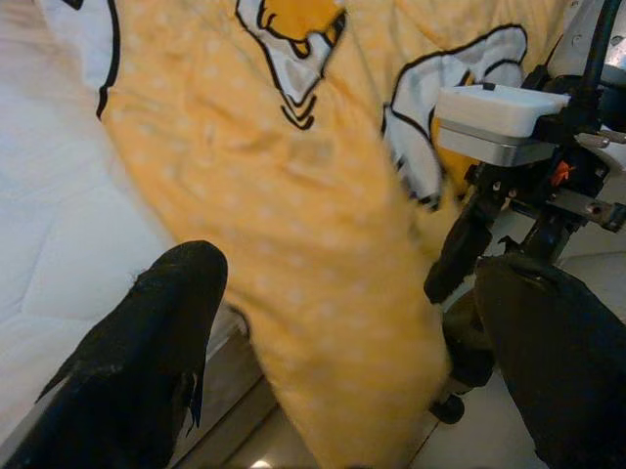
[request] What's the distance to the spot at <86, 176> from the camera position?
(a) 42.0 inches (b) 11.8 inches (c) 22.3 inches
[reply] b
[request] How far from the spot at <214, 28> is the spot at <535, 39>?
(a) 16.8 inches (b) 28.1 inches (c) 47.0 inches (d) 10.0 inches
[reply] a
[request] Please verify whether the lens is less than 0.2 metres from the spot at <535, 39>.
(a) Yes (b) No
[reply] b
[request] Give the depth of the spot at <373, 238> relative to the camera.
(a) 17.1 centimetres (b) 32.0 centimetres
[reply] b
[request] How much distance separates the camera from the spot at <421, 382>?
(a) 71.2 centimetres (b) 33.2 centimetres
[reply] b
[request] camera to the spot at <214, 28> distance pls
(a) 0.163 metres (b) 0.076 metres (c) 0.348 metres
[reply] c
